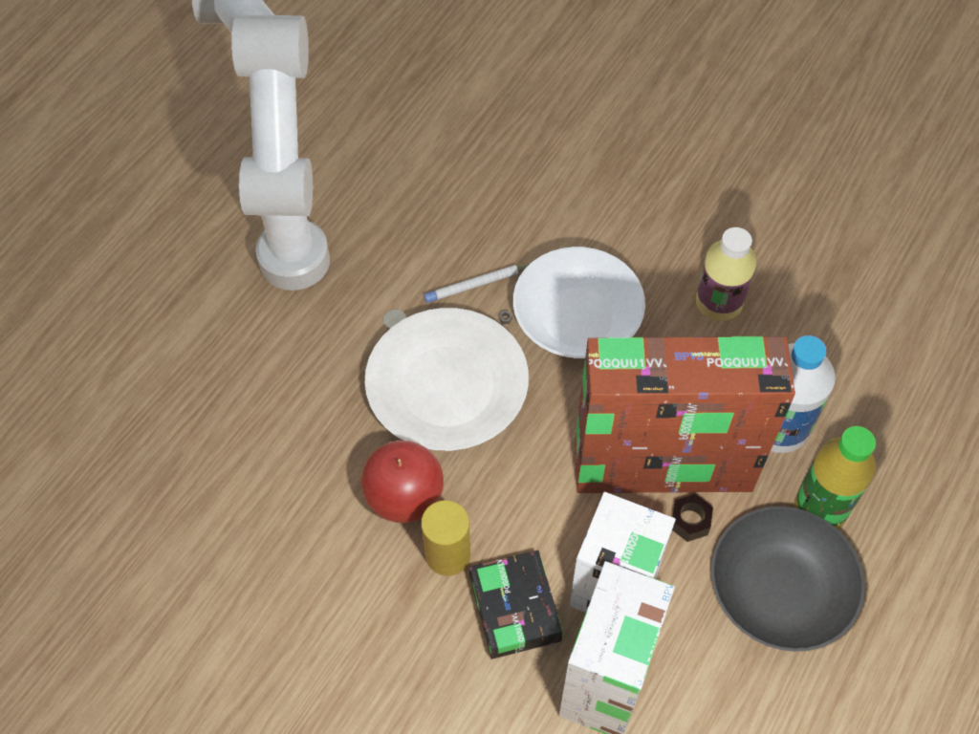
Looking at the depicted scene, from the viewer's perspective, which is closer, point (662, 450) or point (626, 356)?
point (626, 356)

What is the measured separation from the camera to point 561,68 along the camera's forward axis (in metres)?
1.553

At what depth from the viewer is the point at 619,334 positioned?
1.343 metres

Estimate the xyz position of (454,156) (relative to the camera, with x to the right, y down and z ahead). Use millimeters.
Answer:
(-41, -251, 1484)

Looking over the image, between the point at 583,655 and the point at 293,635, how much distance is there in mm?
323

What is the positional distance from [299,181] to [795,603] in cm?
64.2

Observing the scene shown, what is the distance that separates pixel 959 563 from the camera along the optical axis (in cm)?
122.7

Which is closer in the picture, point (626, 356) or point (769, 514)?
point (626, 356)

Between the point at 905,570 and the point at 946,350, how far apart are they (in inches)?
10.41

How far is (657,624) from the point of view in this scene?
1.020m

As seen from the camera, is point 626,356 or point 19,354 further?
point 19,354

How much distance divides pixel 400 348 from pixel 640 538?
36.9 centimetres

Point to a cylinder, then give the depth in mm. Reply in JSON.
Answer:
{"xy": [446, 537], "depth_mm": 1154}

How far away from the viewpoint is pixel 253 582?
121.9 centimetres

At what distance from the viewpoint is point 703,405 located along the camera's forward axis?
1.102 meters

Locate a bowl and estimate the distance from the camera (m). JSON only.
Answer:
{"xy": [577, 300], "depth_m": 1.376}

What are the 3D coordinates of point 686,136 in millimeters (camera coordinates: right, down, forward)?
(237, -277, 1498)

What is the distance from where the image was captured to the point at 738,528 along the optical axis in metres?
1.215

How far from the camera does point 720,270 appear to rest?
1.297 m
